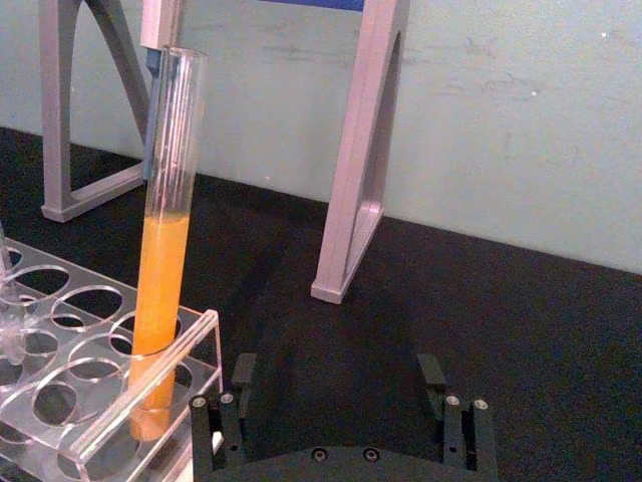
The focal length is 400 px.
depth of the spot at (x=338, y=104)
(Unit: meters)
Its depth is about 0.420 meters.
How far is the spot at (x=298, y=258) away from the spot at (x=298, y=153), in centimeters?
About 15.3 centimeters apart.
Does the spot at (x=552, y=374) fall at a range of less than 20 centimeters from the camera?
No.
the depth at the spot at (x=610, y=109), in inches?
It's 13.6 inches away.
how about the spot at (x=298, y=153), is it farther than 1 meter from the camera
No.
